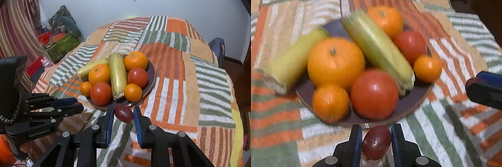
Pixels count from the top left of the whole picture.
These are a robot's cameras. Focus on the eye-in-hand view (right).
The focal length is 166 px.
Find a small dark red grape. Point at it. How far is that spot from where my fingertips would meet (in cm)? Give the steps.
Where the fingertips would meet: pixel (377, 130), depth ≈ 13.1 cm
Small dark red grape: pixel (376, 146), depth ≈ 11.1 cm
Ahead = object depth - fingertip depth = 11.1 - 13.1 = -2.0 cm
Right of the fingertips ≈ -0.1 cm
Down from the fingertips ≈ 0.6 cm
Total distance = √(ahead² + right² + down²) = √((-2.0)² + (-0.1)² + 0.6²) = 2.1 cm
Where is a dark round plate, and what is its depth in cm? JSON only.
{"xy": [415, 99], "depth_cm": 18.6}
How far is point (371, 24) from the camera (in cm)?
18.1
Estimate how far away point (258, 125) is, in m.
0.159
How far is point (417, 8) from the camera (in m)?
0.364
